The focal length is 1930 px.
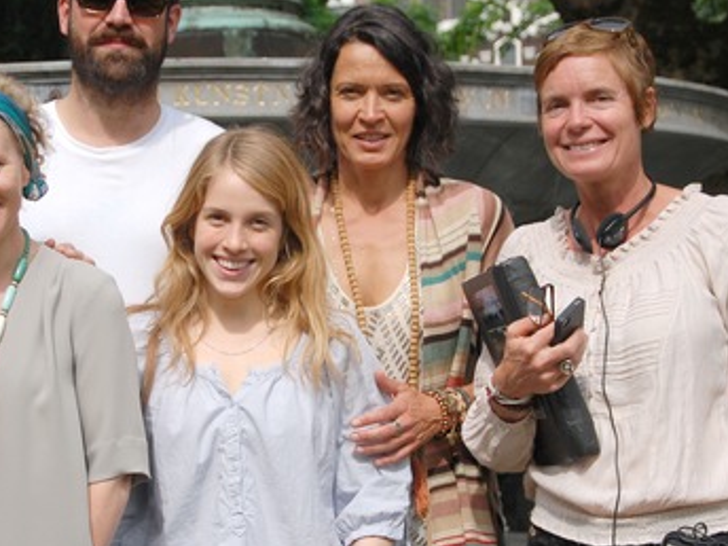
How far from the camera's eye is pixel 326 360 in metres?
3.39

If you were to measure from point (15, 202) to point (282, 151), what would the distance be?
1.68ft

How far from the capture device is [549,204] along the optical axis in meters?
8.45

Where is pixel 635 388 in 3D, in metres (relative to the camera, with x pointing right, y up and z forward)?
(0.48, -0.20, 3.44)

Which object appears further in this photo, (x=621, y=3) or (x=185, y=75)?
(x=621, y=3)

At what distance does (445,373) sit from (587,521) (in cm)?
42

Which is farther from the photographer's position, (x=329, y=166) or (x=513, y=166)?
(x=513, y=166)

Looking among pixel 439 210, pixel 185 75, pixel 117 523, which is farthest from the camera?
pixel 185 75

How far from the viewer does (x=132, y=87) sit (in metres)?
3.82

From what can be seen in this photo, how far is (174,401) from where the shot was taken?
3.34 m

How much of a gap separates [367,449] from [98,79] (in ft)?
3.15

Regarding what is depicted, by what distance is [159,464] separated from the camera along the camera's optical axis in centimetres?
333

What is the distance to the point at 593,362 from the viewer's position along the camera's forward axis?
349cm

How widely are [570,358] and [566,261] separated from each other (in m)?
0.31

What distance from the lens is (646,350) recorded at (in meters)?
3.43

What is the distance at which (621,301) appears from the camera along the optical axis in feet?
11.4

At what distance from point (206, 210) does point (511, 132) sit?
4.10 meters

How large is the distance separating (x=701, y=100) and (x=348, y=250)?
181 inches

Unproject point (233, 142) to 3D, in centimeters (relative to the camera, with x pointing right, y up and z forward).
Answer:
(-23, 23, 346)

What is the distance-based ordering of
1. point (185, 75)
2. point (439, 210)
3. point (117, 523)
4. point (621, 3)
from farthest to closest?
point (621, 3) > point (185, 75) > point (439, 210) > point (117, 523)

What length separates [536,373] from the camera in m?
3.35

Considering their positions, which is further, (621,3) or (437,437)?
(621,3)

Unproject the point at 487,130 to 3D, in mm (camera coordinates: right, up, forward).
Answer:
(467, 541, 7379)
